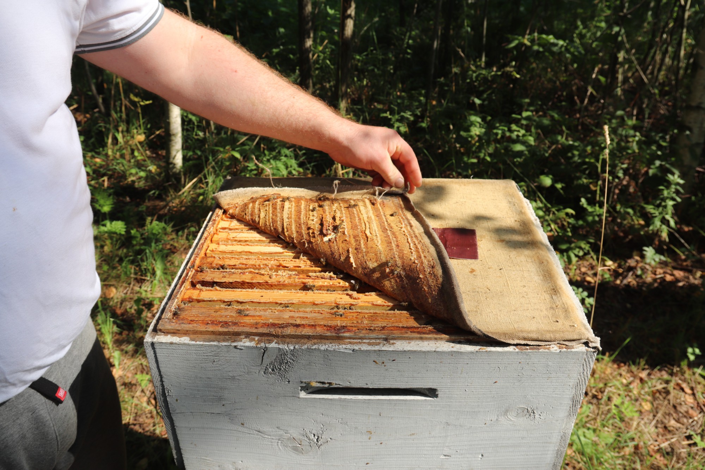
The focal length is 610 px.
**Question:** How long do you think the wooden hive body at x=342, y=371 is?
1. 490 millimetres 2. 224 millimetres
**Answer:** 1.

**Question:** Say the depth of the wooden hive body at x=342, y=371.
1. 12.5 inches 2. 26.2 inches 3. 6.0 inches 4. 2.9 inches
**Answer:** 2.

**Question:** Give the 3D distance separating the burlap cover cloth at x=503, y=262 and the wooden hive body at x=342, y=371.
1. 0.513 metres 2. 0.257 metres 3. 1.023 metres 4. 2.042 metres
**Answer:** 2.

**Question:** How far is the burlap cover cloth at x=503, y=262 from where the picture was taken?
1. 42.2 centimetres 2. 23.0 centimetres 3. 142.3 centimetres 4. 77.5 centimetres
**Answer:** 4.

